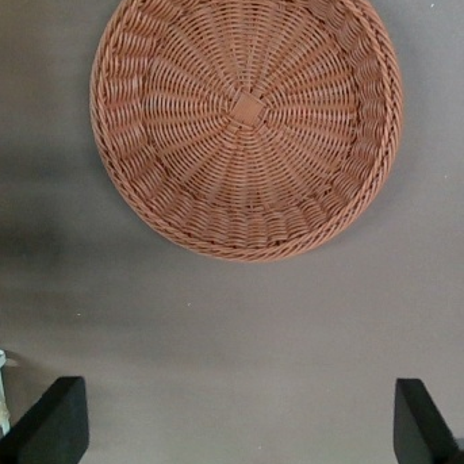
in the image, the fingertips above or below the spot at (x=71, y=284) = below
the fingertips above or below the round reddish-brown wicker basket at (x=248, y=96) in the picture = below
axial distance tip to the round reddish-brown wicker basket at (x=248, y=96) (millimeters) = 384
